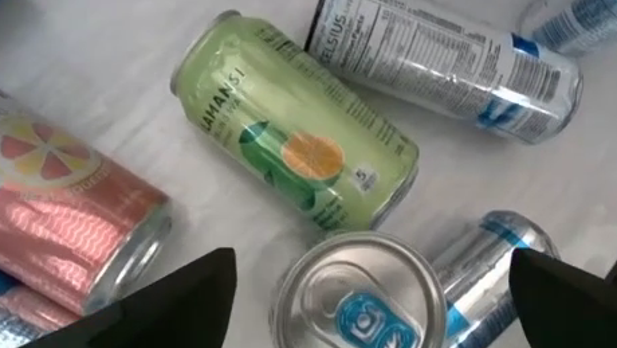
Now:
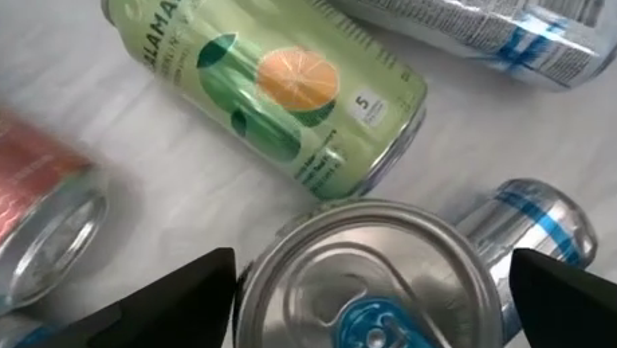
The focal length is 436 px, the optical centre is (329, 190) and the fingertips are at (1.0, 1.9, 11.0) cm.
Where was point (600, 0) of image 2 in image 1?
[557, 77]
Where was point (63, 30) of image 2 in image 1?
[133, 90]
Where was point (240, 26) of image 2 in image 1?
[271, 115]
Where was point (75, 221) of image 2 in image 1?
[152, 241]
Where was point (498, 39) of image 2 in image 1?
[476, 109]
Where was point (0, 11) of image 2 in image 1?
[84, 77]
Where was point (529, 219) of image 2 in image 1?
[506, 243]
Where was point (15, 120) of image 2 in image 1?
[111, 162]
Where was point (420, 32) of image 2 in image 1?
[419, 101]
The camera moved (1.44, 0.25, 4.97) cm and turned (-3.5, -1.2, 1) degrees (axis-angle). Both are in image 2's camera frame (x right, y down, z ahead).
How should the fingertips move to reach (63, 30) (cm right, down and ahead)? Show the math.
Same point in image 1: (133, 90)
Lens distortion: small
With the camera's turn undone = (133, 90) rotated by (3.5, 1.2, -1) degrees = (139, 66)
Parallax in x = 139 − 63 = 76 px
Pixels from centre = 139 − 329 = -190 px
Depth = (focal length × move right − pixels from centre × move ahead) ÷ parallax = (436 × 1.44 − (-190) × 4.97) ÷ 76 = (627.84 − (-944.3)) ÷ 76 = 1572.14 ÷ 76 = 20.7 cm
Right of the camera ≈ -12.8 cm
Down from the camera ≈ -7.7 cm
From the fingertips = (right, down, depth) − fingertips = (-12.8, -7.7, 20.7) − (1.0, 1.9, 11.0) = (-13.8, -9.6, 9.7) cm
Is that point where the fingertips would close? no
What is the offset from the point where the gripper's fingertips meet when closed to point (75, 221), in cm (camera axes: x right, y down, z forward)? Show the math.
Same point in image 1: (152, 241)
Lens distortion: small
With the camera's turn undone = (152, 241) rotated by (3.5, 1.2, -1) degrees = (164, 217)
Parallax in x = 164 − 75 = 89 px
Pixels from centre = 164 − 329 = -165 px
Depth = (focal length × move right − pixels from centre × move ahead) ÷ parallax = (436 × 1.44 − (-165) × 4.97) ÷ 89 = (627.84 − (-820.05)) ÷ 89 = 1447.89 ÷ 89 = 16.3 cm
Right of the camera = (x − centre x) × depth ÷ focal length = (75 − 329) × 16.3 ÷ 436 = -9.5 cm
Down from the camera = (y − centre y) × depth ÷ focal length = (221 − 190) × 16.3 ÷ 436 = 1.2 cm
From the fingertips = (right, down, depth) − fingertips = (-9.5, 1.2, 16.3) − (1.0, 1.9, 11.0) = (-10.5, -0.7, 5.3) cm
Is that point where the fingertips would close? no
